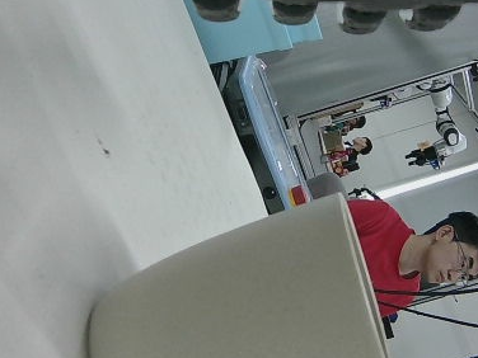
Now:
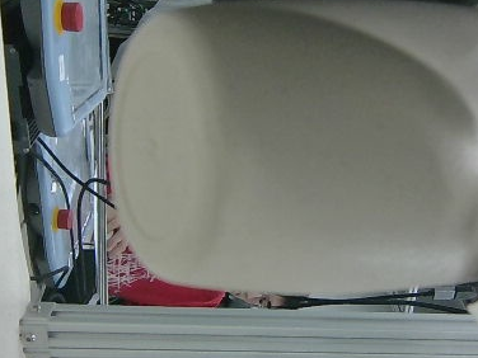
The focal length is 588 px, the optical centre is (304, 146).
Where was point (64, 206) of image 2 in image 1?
hidden
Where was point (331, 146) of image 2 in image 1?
out of view
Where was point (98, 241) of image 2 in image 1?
hidden
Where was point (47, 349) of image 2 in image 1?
out of view
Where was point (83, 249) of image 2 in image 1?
hidden
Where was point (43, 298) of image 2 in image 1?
out of view
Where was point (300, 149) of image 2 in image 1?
out of view
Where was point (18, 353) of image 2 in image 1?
out of view
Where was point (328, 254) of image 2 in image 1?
out of view
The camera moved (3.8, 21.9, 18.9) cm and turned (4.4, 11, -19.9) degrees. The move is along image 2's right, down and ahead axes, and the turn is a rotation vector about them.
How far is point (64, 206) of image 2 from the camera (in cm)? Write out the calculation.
Match in image 1: hidden, so can't triangulate
Estimated depth ≈ 82.0 cm
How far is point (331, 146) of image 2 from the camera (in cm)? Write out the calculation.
Match in image 1: out of view, so can't triangulate
Estimated depth ≈ 9.9 cm
